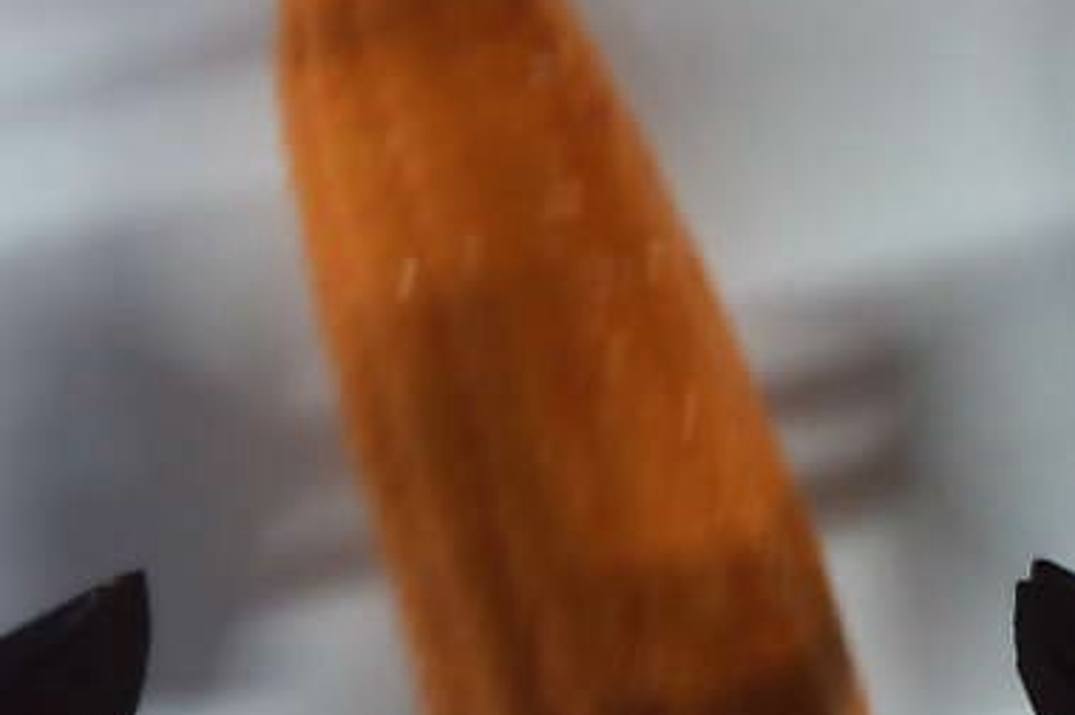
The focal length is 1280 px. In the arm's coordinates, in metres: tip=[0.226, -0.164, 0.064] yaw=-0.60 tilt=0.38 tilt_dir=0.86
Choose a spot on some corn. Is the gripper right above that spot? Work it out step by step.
Corn: pixel (571, 520)
Spot straight below the gripper: (588, 611)
Error right in the picture ≈ -0.002 m
Error up in the picture ≈ 0.010 m
Picture right, in the arm's axes = (cos(yaw), sin(yaw)) = (cos(-0.60), sin(-0.60)) = (0.825, -0.565)
Picture up, in the arm's axes = (-sin(yaw), cos(yaw)) = (0.565, 0.825)
Move = error right × picture right + error up × picture up = -0.002 × (0.825, -0.565) + 0.010 × (0.565, 0.825) = (0.004, 0.009) m
New position = tip + move = (0.226, -0.164) + (0.004, 0.009) = (0.230, -0.155) m
Length of the move = √(0.004² + 0.009²) = 0.010 m
Lined up (within 0.02 m)? 0.010 < 0.02, so yes
